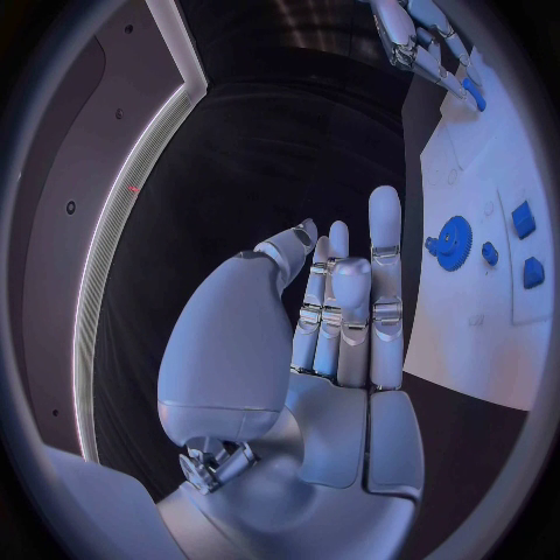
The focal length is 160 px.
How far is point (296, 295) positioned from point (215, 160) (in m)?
0.754

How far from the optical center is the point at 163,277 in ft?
2.283

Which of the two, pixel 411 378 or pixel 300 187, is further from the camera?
pixel 300 187

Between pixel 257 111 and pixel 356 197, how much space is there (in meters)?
0.767

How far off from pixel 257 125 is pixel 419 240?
0.944m

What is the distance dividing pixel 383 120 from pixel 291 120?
1.896 ft

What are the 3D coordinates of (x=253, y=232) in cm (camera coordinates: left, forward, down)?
(12.0, 65.1, -16.5)

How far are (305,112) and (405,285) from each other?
36.90 inches

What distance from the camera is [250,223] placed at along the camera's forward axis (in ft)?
2.166

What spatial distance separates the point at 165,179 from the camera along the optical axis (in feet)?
2.690

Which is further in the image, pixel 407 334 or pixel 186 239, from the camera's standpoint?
pixel 186 239

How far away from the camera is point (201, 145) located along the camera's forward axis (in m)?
0.809

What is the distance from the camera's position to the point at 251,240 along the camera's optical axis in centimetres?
64.7

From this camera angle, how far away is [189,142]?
0.841 meters

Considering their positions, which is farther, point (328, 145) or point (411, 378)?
point (328, 145)

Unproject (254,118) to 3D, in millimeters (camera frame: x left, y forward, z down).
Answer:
(168, 773, -801)

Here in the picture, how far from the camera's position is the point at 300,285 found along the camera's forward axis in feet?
1.912

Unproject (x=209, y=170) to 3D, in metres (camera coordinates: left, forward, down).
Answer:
(0.405, 0.752, -0.494)

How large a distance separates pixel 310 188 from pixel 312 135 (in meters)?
0.290

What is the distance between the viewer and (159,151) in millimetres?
887

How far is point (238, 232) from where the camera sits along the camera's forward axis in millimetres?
662
